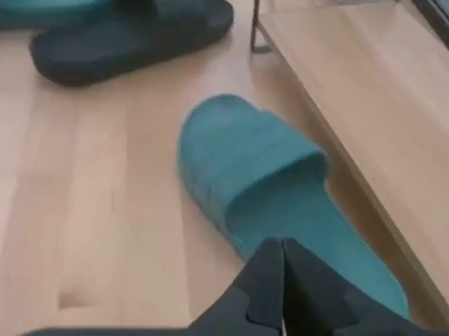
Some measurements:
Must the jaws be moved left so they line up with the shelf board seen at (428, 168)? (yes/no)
No
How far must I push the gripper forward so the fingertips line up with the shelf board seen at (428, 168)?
Roughly 208 mm
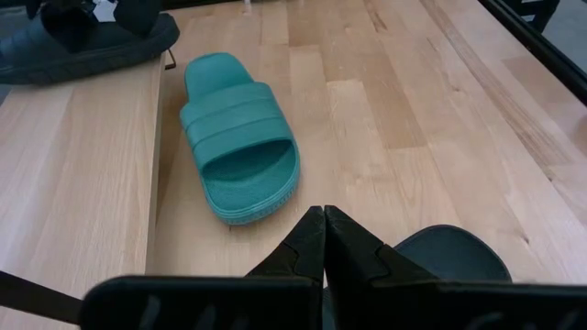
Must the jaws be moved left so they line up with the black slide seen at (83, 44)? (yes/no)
Yes
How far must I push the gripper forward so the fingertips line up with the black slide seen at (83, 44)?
Roughly 300 mm
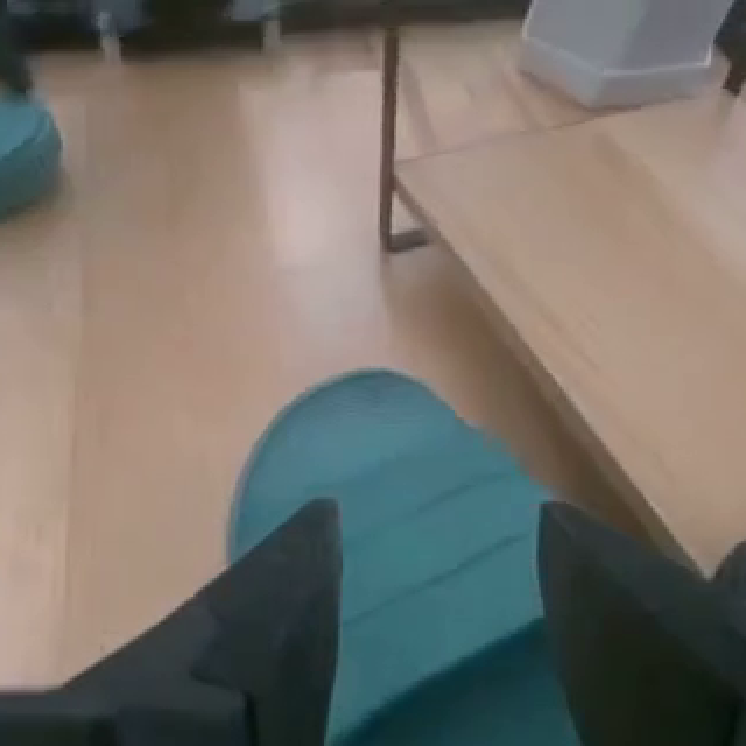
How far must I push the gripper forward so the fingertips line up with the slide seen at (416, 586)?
Roughly 75 mm
